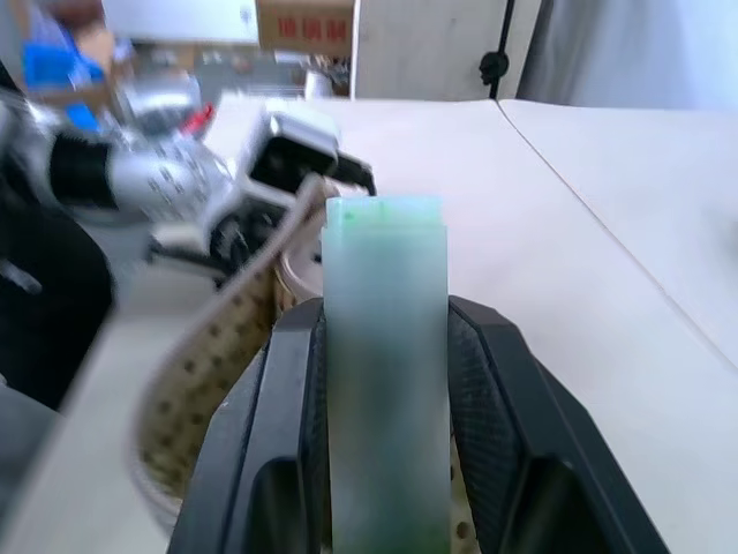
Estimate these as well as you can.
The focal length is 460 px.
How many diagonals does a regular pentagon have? A regular pentagon has five diagonals.
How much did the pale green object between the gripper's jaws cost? The photo can't tell us what it cost.
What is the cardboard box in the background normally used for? Storing or shipping things
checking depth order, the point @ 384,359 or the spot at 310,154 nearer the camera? point @ 384,359
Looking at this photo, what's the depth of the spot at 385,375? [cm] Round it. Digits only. 9
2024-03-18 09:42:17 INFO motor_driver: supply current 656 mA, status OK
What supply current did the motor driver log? 656 mA
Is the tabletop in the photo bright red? No, it's white.
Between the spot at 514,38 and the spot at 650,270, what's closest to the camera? spot at 650,270
